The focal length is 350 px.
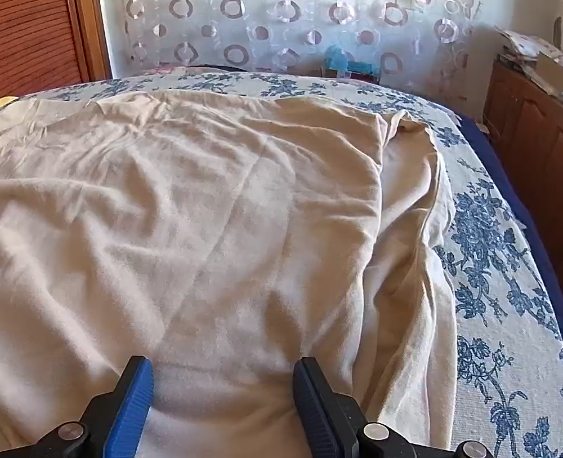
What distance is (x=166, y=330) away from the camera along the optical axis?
5.38 inches

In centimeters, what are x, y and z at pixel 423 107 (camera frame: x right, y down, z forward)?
(18.5, -15.8, 40.5)

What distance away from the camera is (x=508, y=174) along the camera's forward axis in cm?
158.9

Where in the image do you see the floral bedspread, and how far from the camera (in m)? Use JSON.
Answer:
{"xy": [501, 259], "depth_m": 0.203}

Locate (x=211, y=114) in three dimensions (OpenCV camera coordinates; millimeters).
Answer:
(-60, -105, 301)

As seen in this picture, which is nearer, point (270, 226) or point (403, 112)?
point (270, 226)

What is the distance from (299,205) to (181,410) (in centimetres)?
13.1

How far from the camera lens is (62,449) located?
55 millimetres

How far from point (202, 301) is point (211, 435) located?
61 mm

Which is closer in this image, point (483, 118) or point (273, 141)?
point (273, 141)

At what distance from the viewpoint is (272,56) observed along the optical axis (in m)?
1.981

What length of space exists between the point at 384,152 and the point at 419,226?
99mm

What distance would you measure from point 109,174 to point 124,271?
0.100 m

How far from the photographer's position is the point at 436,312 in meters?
0.150

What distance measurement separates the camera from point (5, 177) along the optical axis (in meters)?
0.222

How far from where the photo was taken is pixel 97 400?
78mm

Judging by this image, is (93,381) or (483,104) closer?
(93,381)

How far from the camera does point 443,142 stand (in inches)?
13.08
